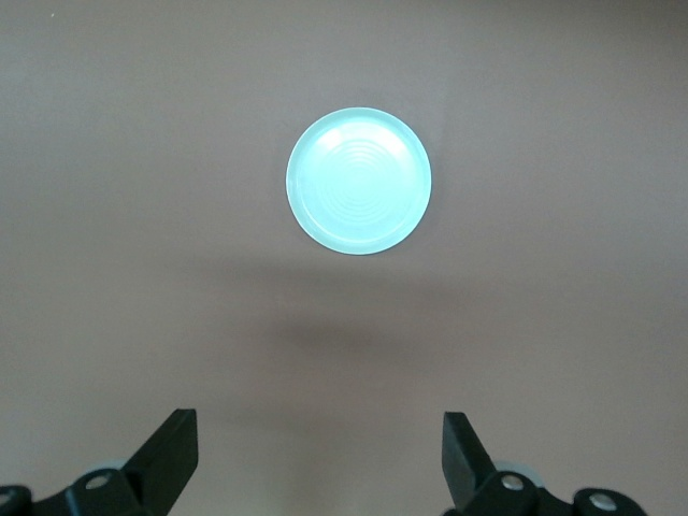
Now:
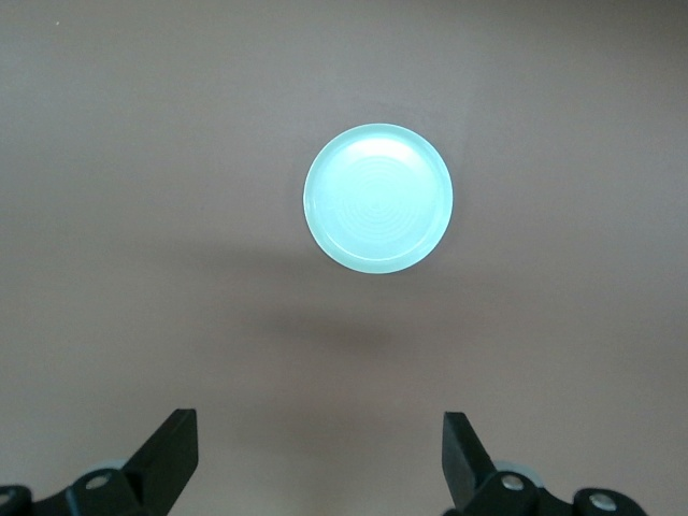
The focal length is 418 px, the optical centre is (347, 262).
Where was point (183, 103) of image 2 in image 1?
[171, 90]
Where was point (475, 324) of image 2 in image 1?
[457, 305]
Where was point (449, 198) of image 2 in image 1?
[428, 180]
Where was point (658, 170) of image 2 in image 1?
[636, 152]
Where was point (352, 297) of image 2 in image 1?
[335, 278]
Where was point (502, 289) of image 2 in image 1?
[483, 271]
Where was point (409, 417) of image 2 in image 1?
[392, 398]
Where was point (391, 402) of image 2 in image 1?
[375, 383]
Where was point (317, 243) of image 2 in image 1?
[300, 225]
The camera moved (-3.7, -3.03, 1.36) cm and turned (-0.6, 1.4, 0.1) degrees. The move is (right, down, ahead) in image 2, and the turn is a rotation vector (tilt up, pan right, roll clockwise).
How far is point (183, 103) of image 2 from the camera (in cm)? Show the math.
In image 1: (171, 90)
Lens distortion: small
Without the rotation = (171, 90) rotated by (0.6, -1.4, -0.1) degrees = (158, 83)
Shift in x = 158 - 183 = -25 px
Pixels from centre = 158 - 347 = -189 px
Depth = (focal length * move right - pixels from centre * move ahead) / shift = (418 * (-3.7) - (-189) * 1.36) / (-25) = (-1546.6 - (-257.04)) / (-25) = -1289.56 / (-25) = 51.6 cm
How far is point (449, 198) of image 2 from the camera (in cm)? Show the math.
In image 1: (428, 180)
Lens distortion: small
Without the rotation = (428, 180) rotated by (0.6, -1.4, -0.1) degrees = (417, 176)
Shift in x = 417 - 449 = -32 px
Pixels from centre = 417 - 347 = 70 px
Depth = (focal length * move right - pixels from centre * move ahead) / shift = (418 * (-3.7) - 70 * 1.36) / (-32) = (-1546.6 - 95.2) / (-32) = -1641.8 / (-32) = 51.3 cm
